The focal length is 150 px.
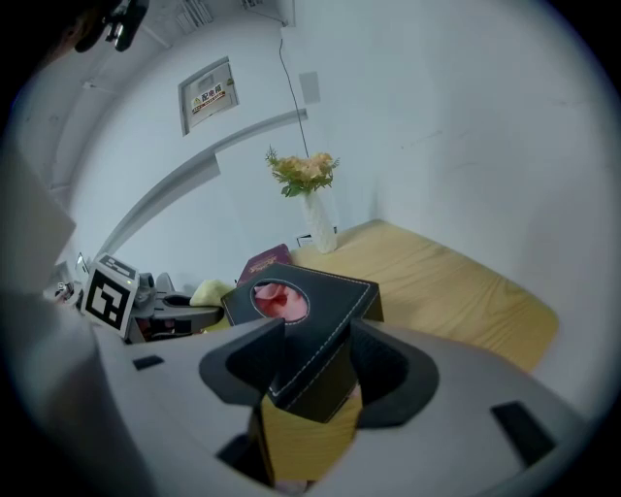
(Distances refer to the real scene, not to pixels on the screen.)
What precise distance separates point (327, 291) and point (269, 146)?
1.026 m

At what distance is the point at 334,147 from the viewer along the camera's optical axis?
0.810 meters

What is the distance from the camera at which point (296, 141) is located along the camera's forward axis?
82.4 cm

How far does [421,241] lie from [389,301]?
8.19 inches

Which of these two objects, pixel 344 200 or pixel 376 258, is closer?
pixel 376 258

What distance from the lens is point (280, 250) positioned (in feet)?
1.641

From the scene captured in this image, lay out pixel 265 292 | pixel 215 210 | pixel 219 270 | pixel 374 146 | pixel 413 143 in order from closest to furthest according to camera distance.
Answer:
pixel 265 292 < pixel 413 143 < pixel 374 146 < pixel 215 210 < pixel 219 270

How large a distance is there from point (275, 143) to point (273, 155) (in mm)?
648

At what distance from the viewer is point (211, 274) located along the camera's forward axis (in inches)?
47.04

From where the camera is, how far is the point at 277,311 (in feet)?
0.431

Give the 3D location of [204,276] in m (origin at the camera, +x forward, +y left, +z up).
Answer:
(1.197, 1.059, -0.279)

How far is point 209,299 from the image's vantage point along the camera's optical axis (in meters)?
0.184

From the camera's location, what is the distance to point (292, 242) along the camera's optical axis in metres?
1.062

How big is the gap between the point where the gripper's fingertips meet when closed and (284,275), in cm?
6.5

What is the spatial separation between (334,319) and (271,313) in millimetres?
63

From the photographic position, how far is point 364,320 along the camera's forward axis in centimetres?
9.5

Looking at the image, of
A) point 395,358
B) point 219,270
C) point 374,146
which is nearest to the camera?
point 395,358

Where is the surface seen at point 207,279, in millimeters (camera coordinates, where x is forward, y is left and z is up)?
(1209, 1035, -309)

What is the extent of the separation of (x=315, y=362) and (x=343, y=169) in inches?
36.20

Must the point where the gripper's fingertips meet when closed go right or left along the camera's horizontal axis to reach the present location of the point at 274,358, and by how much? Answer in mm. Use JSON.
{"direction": "left", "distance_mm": 20}

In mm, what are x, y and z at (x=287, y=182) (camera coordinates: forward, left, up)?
(393, 77, 182)

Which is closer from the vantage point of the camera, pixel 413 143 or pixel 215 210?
pixel 413 143

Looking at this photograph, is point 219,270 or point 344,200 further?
point 219,270

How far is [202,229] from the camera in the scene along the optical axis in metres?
1.045

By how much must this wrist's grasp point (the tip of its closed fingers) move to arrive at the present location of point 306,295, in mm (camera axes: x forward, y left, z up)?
(26, 1, 8)

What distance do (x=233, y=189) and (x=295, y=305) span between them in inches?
40.59

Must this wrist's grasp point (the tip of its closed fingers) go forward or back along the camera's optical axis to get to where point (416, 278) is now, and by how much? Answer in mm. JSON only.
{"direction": "forward", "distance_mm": 119}
